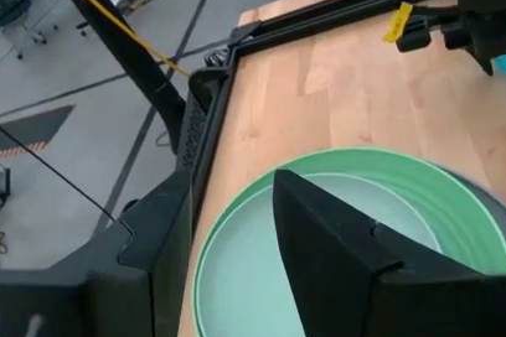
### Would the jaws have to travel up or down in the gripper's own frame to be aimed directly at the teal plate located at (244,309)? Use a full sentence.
For pointing at the teal plate located at (244,309), the required vertical shift in the gripper's frame is down.

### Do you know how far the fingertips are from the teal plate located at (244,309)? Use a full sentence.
The teal plate located at (244,309) sits 267 mm from the gripper's fingertips.

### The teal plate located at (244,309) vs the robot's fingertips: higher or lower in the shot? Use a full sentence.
The teal plate located at (244,309) is lower in the shot.

